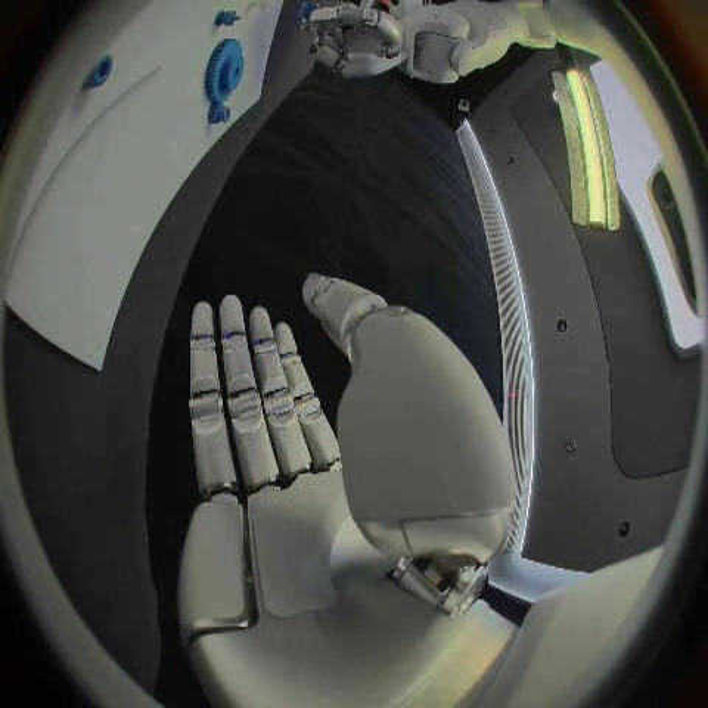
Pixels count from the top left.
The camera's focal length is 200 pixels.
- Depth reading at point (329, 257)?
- In camera coordinates, point (329, 257) has a depth of 72.3 cm.
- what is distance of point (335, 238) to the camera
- The depth of point (335, 238) is 75.0 cm.
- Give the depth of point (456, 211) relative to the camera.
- Seen from the camera, point (456, 211) lies at a depth of 118.1 cm.
